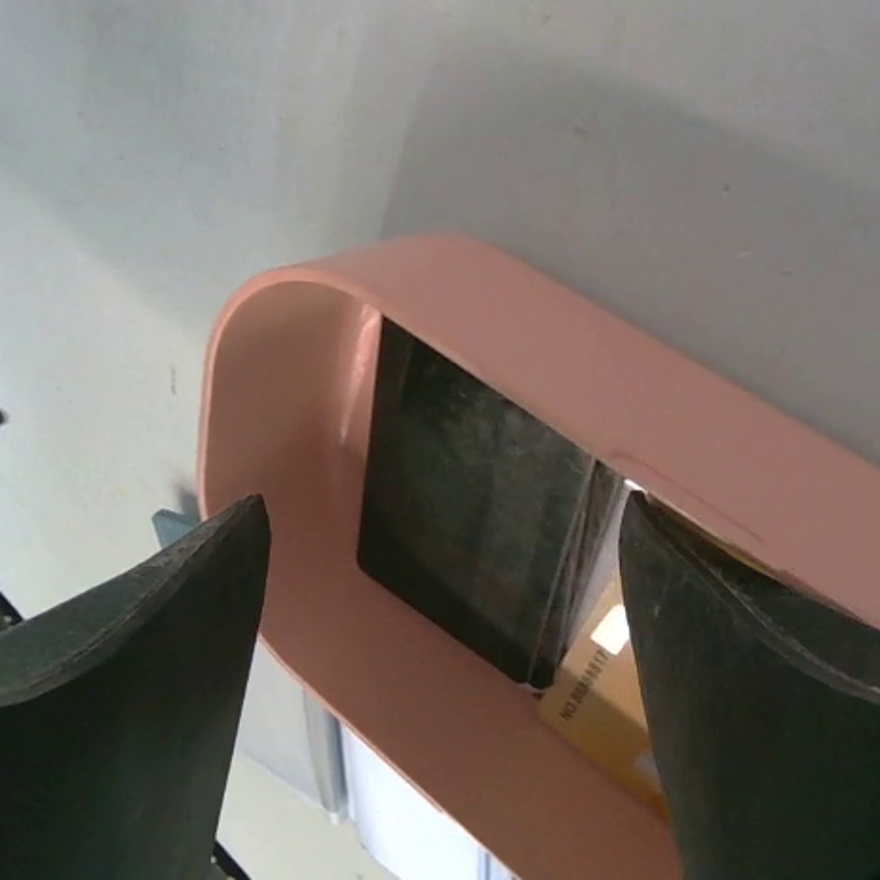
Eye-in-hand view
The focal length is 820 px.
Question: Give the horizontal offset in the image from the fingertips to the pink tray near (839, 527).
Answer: Right 5.6 cm.

